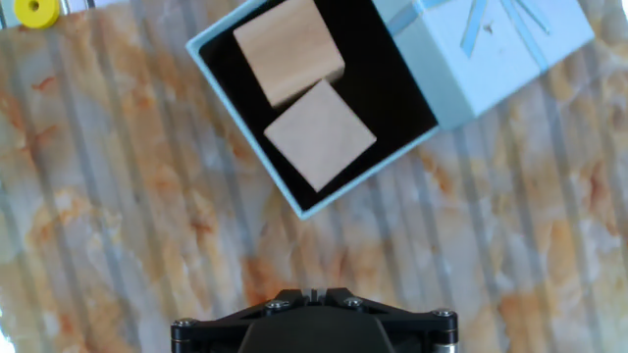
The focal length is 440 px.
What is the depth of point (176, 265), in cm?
39.0
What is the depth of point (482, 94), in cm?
28.1
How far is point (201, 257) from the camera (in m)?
0.39
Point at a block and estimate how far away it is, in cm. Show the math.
Pixel: (285, 39)
Endpoints: (252, 69), (327, 31)
Size in pixels = sqrt((327 - 252)**2 + (69 - 31)**2) = 84 px
Real size ~ 5.9 cm
Depth = focal length * real size / size in pixels = 440 * 5.9 / 84 = 30.9 cm
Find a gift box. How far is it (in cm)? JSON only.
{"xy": [442, 55], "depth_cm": 27.7}
